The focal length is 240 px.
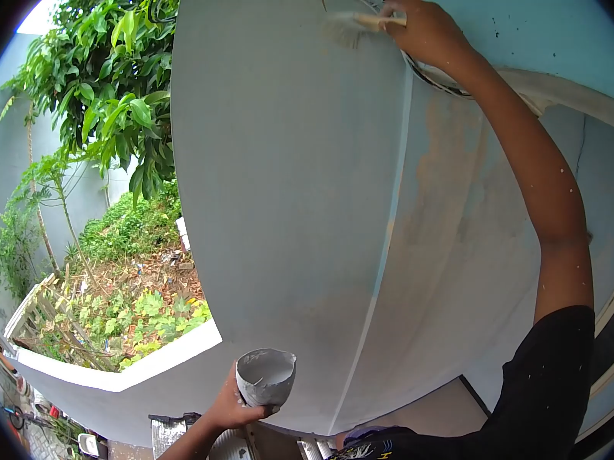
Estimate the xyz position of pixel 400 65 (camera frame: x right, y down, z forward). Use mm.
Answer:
(167, -306, 332)

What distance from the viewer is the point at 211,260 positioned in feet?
1.42

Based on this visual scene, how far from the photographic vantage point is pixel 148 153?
1068 millimetres

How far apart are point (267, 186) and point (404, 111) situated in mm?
295

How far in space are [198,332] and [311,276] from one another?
441 millimetres

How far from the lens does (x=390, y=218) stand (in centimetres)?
49.6

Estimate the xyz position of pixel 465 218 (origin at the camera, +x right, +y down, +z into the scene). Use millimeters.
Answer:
(464, -34, 581)

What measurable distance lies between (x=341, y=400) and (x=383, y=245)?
999 mm

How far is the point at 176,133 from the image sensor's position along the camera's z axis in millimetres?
308

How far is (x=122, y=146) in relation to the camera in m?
0.91

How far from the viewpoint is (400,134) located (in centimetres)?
40.9

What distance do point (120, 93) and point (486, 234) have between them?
8.432ft

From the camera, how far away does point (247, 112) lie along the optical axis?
320mm

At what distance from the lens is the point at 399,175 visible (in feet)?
1.46

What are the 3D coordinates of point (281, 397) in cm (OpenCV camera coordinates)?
(-4.2, 25.9, 29.6)

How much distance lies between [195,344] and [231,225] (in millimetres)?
452

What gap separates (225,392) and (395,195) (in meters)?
0.49

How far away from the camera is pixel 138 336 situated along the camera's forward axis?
948mm
